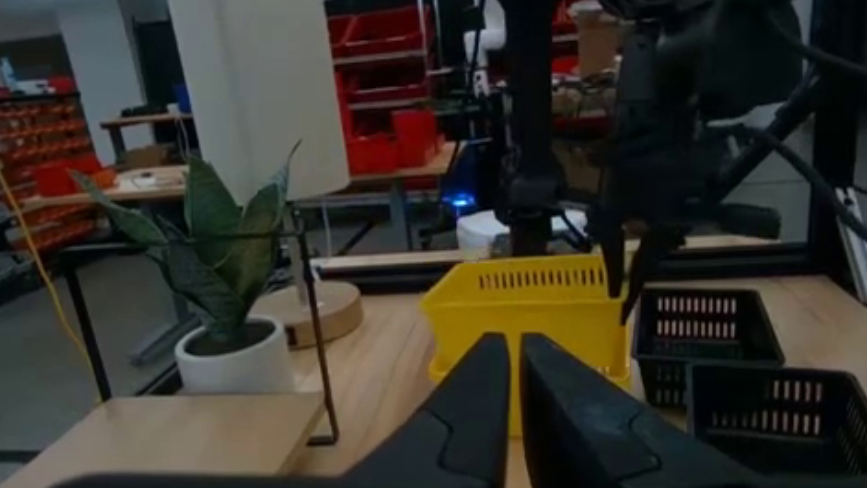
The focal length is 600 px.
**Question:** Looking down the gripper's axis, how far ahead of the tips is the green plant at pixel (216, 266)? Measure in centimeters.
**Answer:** Roughly 37.0 centimeters

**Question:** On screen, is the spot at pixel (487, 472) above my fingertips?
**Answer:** No

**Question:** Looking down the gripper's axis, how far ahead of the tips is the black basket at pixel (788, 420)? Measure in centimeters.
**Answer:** Roughly 28.6 centimeters

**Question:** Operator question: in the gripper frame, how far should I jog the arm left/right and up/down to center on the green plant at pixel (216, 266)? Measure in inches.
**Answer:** Left: 8.8 inches; down: 4.7 inches

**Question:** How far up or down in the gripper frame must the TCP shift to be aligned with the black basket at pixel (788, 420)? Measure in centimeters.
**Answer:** Down: 21.2 centimeters

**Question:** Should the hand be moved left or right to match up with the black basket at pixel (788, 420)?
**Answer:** Right

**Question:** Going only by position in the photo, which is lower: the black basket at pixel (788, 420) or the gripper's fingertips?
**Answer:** The black basket at pixel (788, 420)

